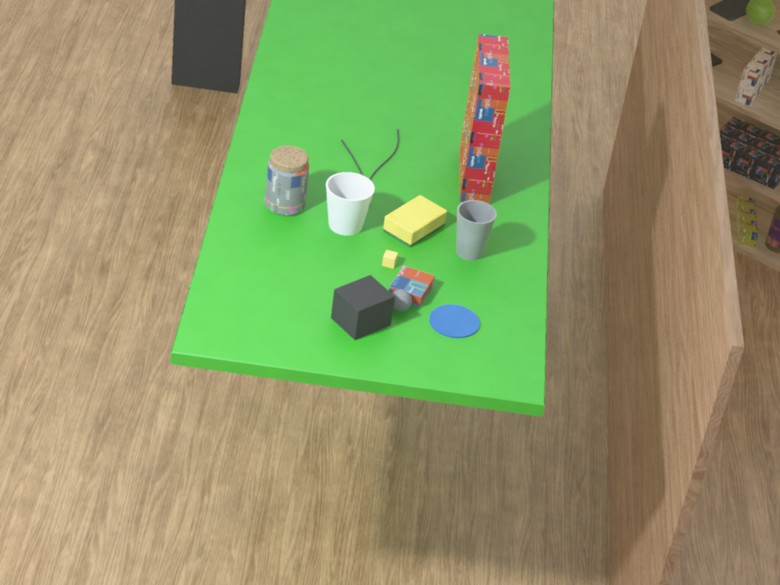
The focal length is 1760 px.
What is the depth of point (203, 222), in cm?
465.5
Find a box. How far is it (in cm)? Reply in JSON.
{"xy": [362, 307], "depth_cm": 303.2}
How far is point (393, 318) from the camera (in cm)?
312.6
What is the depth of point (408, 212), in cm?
331.7
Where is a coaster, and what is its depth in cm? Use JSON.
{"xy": [454, 321], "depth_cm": 313.2}
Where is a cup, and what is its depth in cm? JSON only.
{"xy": [348, 202], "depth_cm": 323.7}
